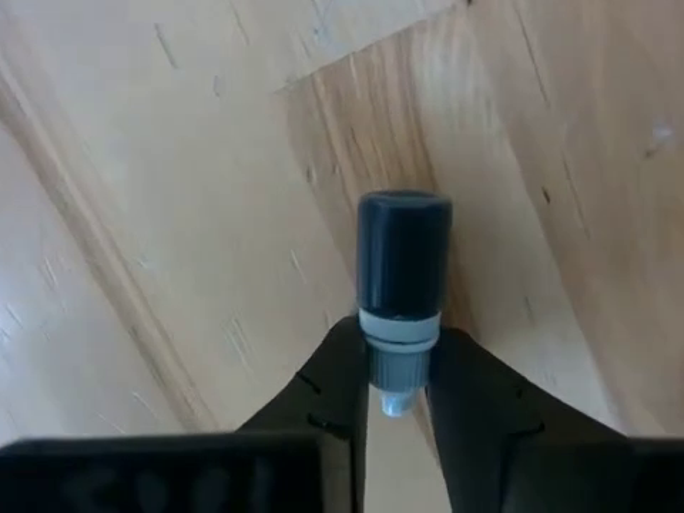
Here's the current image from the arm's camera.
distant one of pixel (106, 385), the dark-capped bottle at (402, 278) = pixel (106, 385)
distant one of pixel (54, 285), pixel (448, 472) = pixel (54, 285)
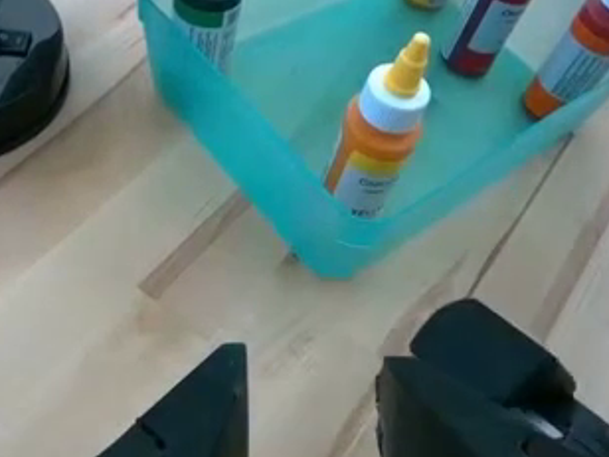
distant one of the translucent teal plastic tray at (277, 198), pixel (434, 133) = pixel (434, 133)
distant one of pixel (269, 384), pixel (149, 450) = pixel (269, 384)
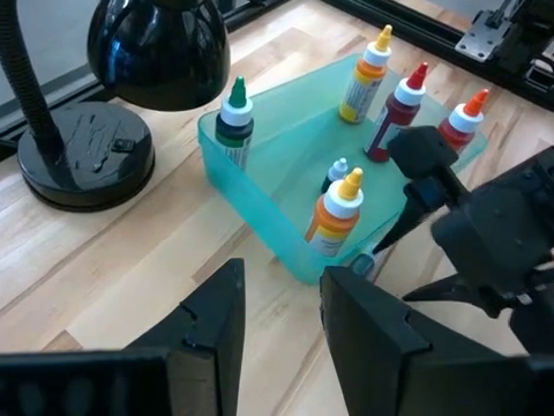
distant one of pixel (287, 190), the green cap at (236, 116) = pixel (287, 190)
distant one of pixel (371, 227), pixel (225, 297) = pixel (371, 227)
